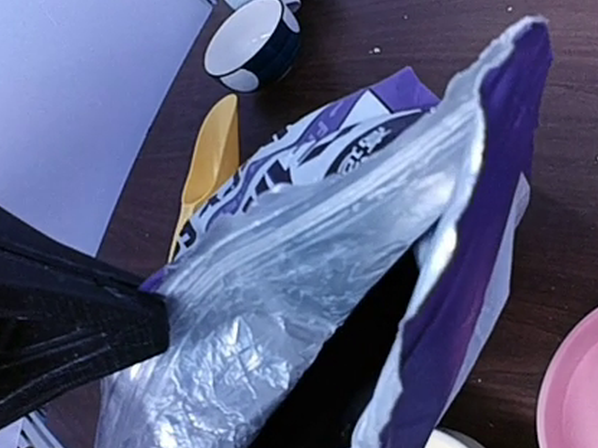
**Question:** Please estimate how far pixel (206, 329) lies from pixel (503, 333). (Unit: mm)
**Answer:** 233 millimeters

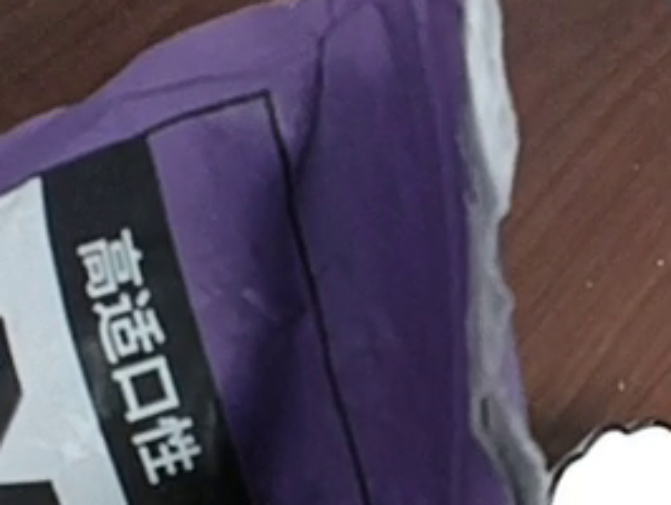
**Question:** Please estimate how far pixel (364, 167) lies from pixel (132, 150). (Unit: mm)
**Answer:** 36 millimeters

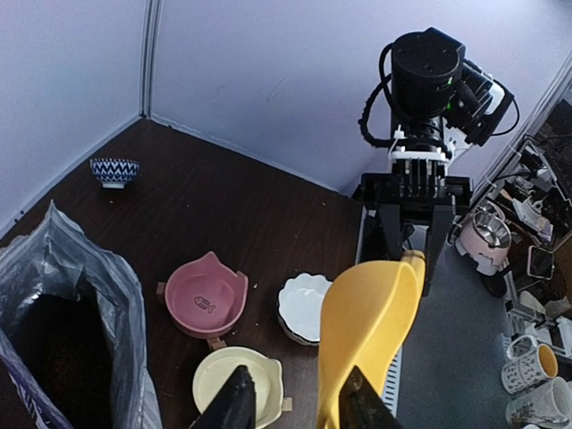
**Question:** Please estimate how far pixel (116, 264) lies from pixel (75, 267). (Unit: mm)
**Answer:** 51 millimeters

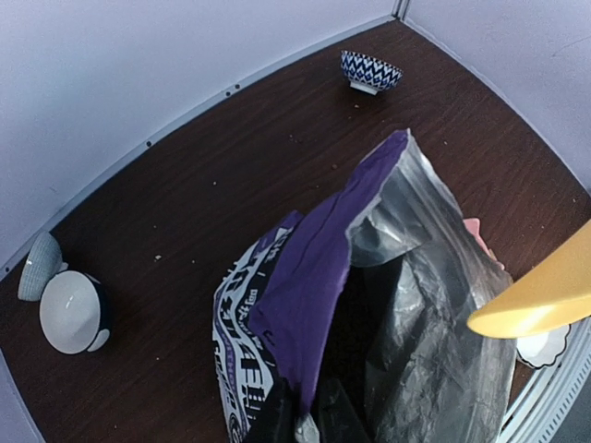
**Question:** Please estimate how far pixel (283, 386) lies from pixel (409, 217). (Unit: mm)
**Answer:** 112 millimeters

